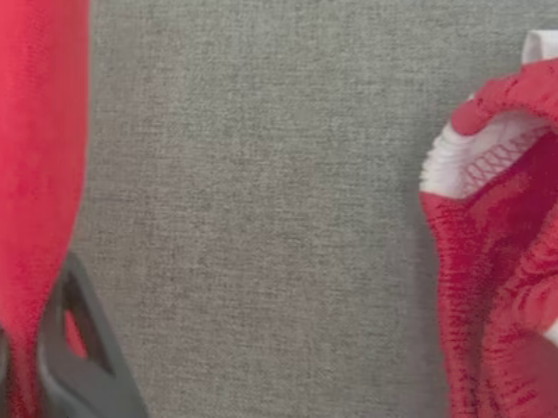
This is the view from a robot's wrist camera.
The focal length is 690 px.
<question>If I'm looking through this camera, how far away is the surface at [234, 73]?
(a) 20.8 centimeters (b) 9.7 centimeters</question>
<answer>a</answer>
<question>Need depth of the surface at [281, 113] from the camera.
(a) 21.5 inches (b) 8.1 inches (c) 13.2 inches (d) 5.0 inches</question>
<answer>b</answer>
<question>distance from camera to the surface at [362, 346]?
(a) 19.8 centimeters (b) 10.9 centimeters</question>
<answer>a</answer>
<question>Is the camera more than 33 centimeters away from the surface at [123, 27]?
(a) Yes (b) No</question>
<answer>b</answer>
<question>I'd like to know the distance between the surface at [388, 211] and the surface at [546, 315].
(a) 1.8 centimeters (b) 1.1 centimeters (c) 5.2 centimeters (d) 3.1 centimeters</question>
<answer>c</answer>
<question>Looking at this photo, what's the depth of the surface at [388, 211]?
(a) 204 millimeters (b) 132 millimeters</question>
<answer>a</answer>
